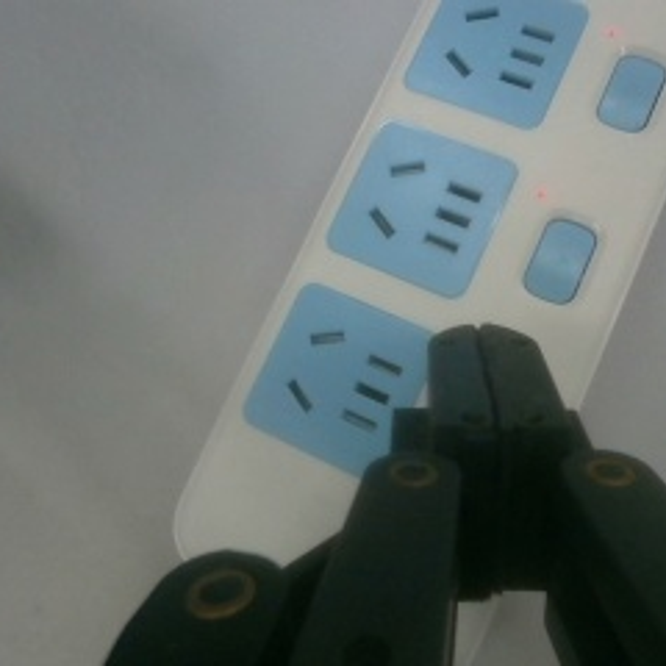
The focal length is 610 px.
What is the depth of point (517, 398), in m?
0.082
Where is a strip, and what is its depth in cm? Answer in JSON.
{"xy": [464, 209], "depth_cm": 13.3}
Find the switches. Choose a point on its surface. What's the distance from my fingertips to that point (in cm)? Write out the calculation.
Where the fingertips would meet: at (471, 368), depth ≈ 11.2 cm
Switches: at (561, 259), depth ≈ 12.8 cm
Ahead = object depth - fingertip depth = 12.8 - 11.2 = 1.6 cm
Right of the fingertips ≈ 2.1 cm
Down from the fingertips ≈ -2.2 cm
Distance = √(ahead² + right² + down²) = √(1.6² + 2.1² + (-2.2)²) = 3.4 cm
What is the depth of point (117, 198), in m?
0.177
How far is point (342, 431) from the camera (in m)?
0.127
